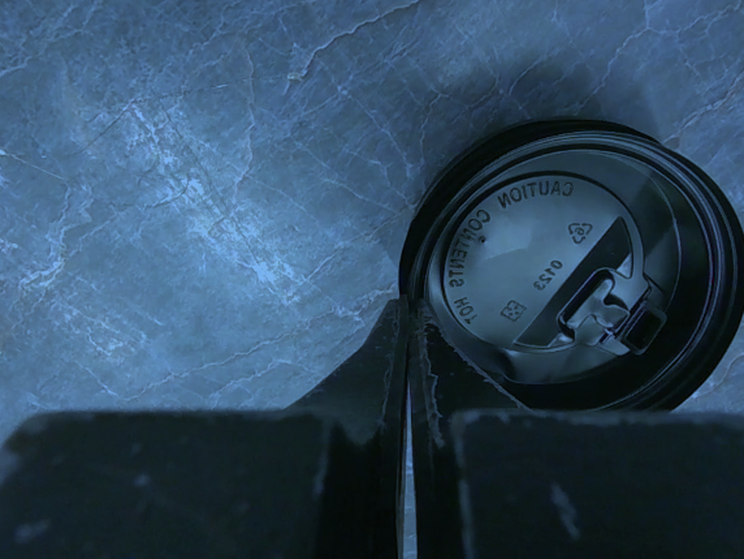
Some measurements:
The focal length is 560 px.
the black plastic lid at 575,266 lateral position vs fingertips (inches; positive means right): 1.9
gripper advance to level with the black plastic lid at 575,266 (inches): 0.6
